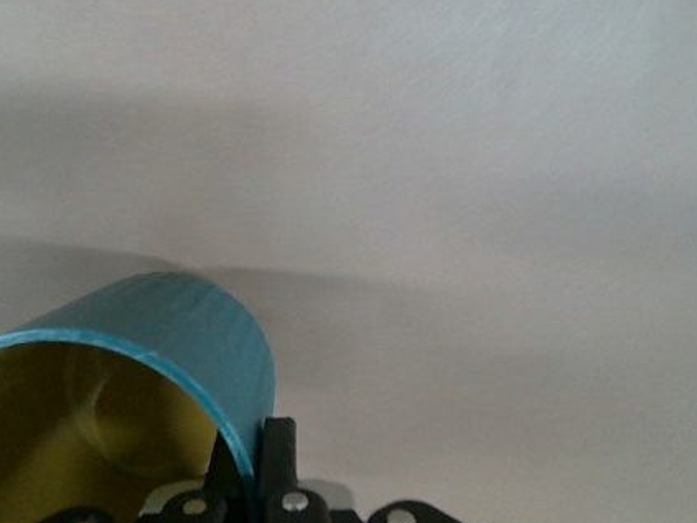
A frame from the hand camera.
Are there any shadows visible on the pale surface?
Yes, soft shadows are visible on the surface.

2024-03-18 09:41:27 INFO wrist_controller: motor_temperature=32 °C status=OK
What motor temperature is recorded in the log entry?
The recorded motor temperature is 32 °C.

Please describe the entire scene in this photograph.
A hollow, rounded object with a blue exterior and a yellowish interior lies at the lower left, with its open end visible. Black gripper parts with round metallic fasteners appear along the bottom edge, and one finger is against the rim of the object. The rest of the view is a plain, pale grey surface with soft shadows.

500 millimetres: is the cup at (84, 439) farther than that from the camera? Write 1 for yes and 0 for no.
0

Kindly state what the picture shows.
The picture shows a blue, hollow, rounded object with a yellowish interior beside black gripper parts, against a plain pale grey surface.

